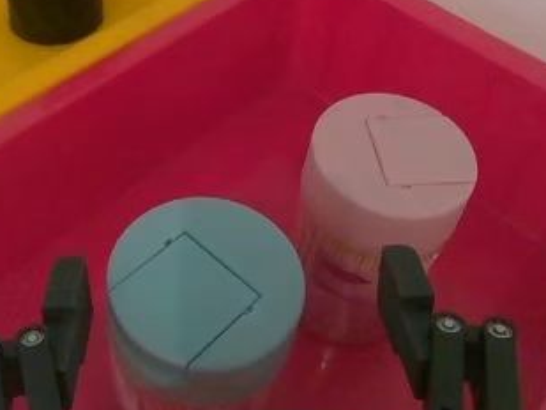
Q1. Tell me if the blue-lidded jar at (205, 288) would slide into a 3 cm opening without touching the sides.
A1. No

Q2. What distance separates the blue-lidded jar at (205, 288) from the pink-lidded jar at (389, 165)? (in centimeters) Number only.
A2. 6.9

